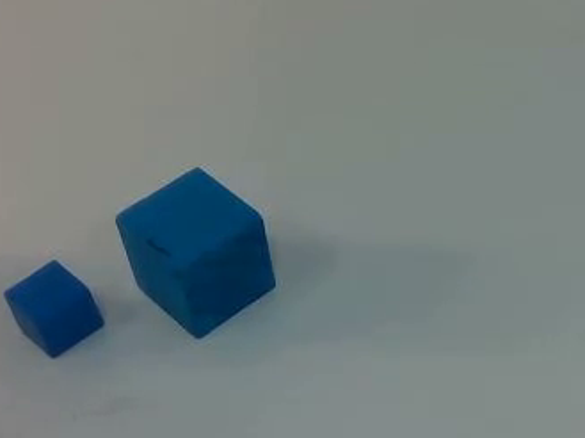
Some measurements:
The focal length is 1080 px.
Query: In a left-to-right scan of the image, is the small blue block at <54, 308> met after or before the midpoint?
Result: before
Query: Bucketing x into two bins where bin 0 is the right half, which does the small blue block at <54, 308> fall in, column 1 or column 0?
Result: column 1
